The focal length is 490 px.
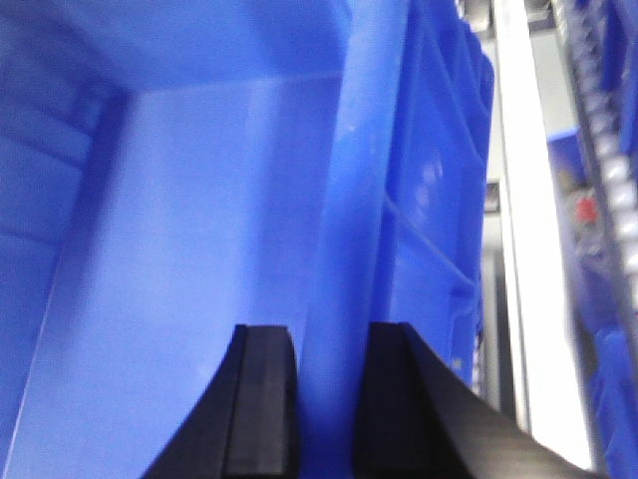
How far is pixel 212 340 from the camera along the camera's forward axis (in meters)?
0.294

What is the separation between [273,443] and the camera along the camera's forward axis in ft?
0.242

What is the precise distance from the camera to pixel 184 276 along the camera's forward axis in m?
0.308

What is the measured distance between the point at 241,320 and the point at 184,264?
0.056 metres

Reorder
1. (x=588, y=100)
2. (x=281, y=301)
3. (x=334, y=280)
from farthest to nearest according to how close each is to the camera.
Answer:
1. (x=588, y=100)
2. (x=281, y=301)
3. (x=334, y=280)

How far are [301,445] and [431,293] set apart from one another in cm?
13.7

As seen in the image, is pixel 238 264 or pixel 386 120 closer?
pixel 386 120

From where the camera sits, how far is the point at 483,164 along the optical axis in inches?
10.78

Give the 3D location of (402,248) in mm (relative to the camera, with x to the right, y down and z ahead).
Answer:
(32, 9, 169)

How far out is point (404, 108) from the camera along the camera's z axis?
0.139 metres

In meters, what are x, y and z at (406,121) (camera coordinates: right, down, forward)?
(0.028, -0.030, 0.143)

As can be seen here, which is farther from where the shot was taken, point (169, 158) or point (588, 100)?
point (588, 100)

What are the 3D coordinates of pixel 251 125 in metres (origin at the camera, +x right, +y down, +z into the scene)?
(-0.039, -0.065, 0.327)

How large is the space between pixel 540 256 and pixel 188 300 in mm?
299

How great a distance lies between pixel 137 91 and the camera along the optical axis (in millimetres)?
356

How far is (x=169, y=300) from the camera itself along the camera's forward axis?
1.002 feet

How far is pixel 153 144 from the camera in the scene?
1.145 ft

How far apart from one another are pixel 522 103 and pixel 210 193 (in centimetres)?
38.7

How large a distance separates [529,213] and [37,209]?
16.08 inches

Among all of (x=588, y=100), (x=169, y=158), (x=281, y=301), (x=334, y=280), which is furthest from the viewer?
(x=588, y=100)

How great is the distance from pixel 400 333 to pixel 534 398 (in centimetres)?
29.7

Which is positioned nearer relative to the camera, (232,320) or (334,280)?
(334,280)

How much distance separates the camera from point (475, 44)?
251 millimetres
